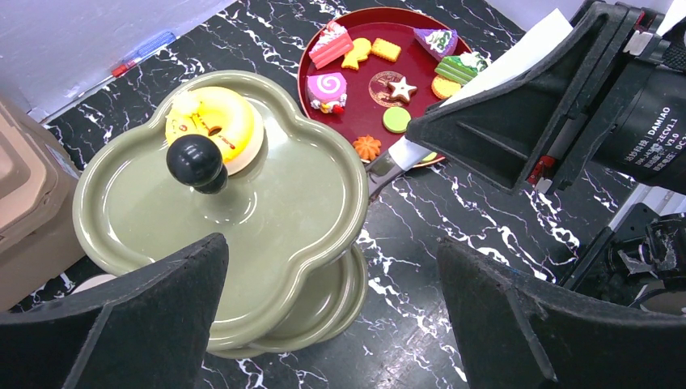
The camera's distance to the spot at 552,246 is greater than its distance to the spot at 475,365 by 15.8 in.
Measured from the camera, the spot at 569,237 is 20.3 in away.
Looking through the camera, the spot at 472,186 is about 21.0 in away.
